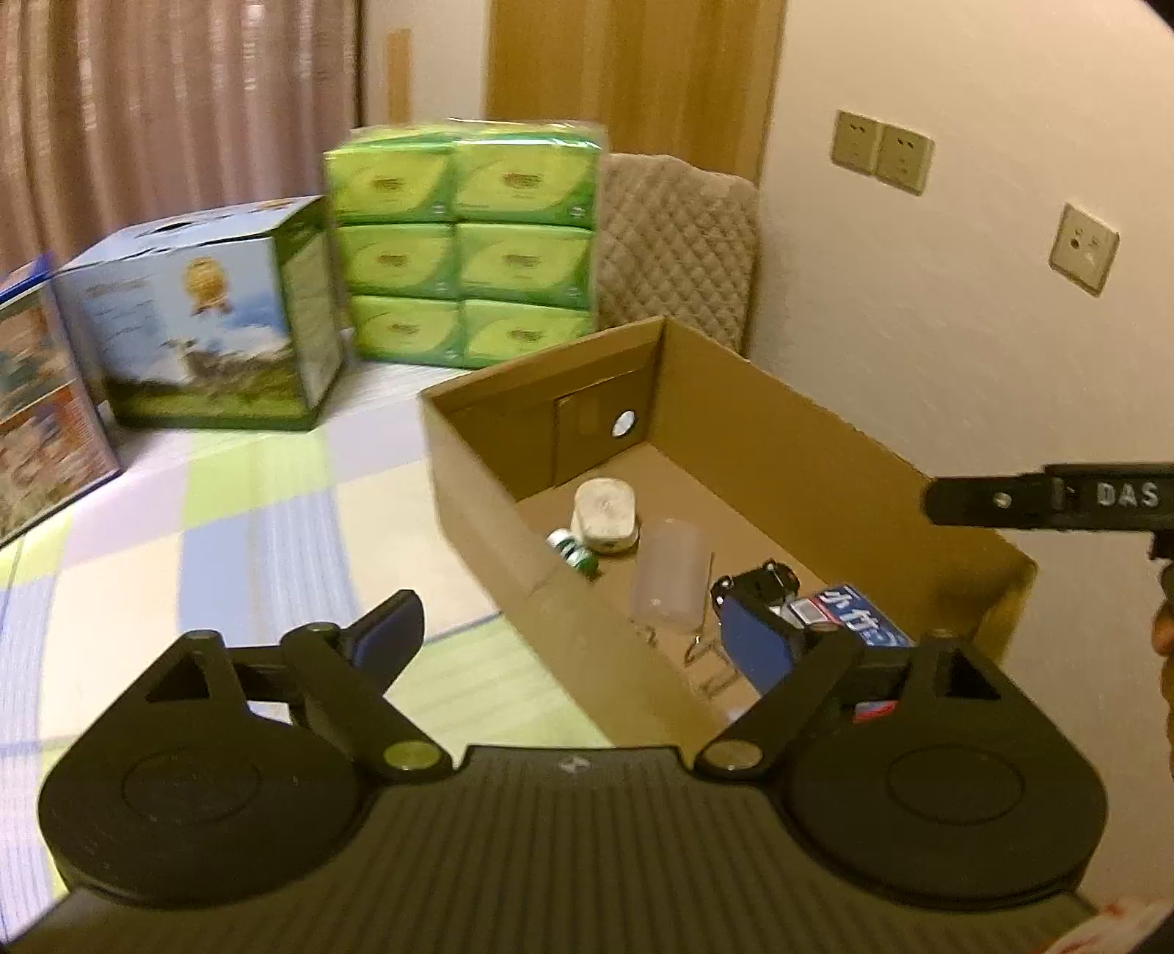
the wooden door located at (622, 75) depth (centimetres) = 59.6
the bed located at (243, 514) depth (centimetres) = 40.1
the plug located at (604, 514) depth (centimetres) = 38.1
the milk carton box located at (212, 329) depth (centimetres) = 40.0
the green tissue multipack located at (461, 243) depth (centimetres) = 48.1
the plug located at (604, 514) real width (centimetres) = 4.7
